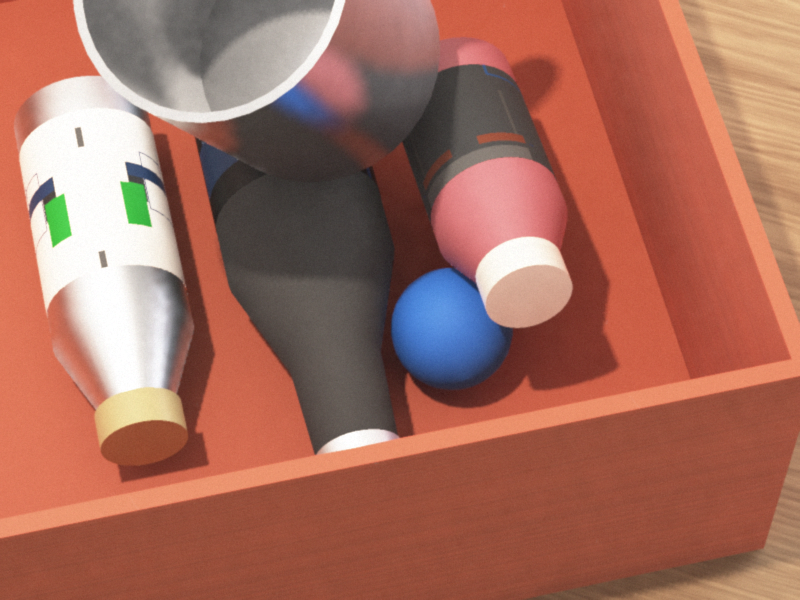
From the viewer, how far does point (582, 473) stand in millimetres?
720

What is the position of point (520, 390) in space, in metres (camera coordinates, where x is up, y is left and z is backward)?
(-0.032, -0.043, -0.830)

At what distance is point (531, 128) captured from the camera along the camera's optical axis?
812mm

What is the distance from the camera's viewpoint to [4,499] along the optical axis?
2.647ft

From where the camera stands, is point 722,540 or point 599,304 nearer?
point 722,540

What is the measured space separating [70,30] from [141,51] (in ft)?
0.541

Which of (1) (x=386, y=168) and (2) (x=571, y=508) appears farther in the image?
(1) (x=386, y=168)

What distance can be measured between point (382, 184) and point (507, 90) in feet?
0.258

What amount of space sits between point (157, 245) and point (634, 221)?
18.1 centimetres

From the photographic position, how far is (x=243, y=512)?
0.691 meters

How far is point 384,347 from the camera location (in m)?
0.839

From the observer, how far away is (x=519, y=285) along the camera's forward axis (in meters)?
0.772

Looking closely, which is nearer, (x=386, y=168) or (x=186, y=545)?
(x=186, y=545)

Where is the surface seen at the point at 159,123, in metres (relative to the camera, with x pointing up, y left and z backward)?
(0.067, 0.092, -0.892)

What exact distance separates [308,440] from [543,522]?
111 millimetres

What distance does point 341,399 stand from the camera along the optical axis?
0.777m

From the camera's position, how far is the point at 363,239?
80.2cm
